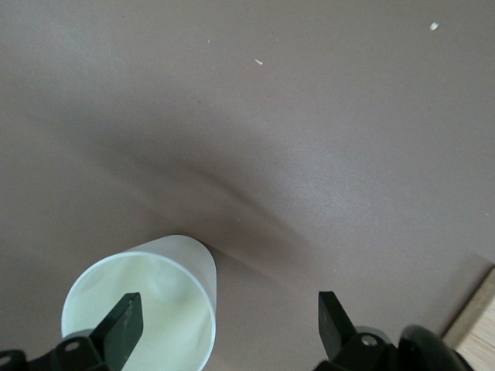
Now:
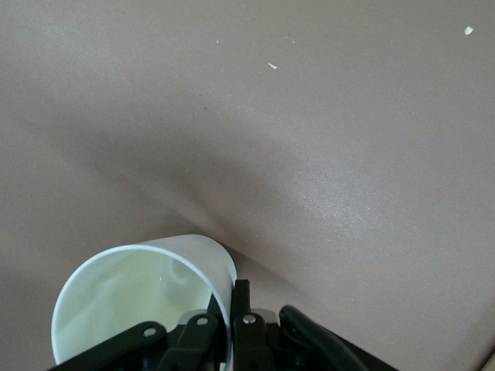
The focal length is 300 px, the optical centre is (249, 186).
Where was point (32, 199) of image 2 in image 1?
[46, 186]
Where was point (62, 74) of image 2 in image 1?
[69, 73]
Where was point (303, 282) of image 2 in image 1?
[291, 255]
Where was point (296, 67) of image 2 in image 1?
[280, 62]
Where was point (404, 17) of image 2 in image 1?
[377, 15]
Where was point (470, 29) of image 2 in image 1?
[435, 25]
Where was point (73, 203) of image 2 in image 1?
[82, 190]
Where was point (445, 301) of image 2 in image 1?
[417, 269]
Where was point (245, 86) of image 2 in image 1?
[235, 80]
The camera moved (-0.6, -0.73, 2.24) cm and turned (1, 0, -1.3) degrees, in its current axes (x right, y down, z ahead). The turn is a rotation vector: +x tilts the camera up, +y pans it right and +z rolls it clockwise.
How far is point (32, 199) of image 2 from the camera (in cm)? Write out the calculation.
In image 1: (46, 186)
Lens distortion: small
With the camera's turn undone = (46, 186) rotated by (-1, 0, 1.3) degrees = (46, 187)
Shift in x = 46 - 32 = 14 px
Pixels from centre = 46 - 249 = -203 px
Depth = (focal length * move right - pixels from centre * move ahead) / shift = (300 * (-0.6) - (-203) * 2.24) / 14 = (-180 - (-454.72)) / 14 = 274.72 / 14 = 19.6 cm
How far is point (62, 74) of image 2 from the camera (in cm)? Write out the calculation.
In image 1: (69, 73)
Lens distortion: small
With the camera's turn undone = (69, 73) rotated by (-1, 0, 1.3) degrees = (73, 75)
Shift in x = 73 - 62 = 11 px
Pixels from centre = 73 - 249 = -176 px
Depth = (focal length * move right - pixels from centre * move ahead) / shift = (300 * (-0.6) - (-176) * 2.24) / 11 = (-180 - (-394.24)) / 11 = 214.24 / 11 = 19.5 cm
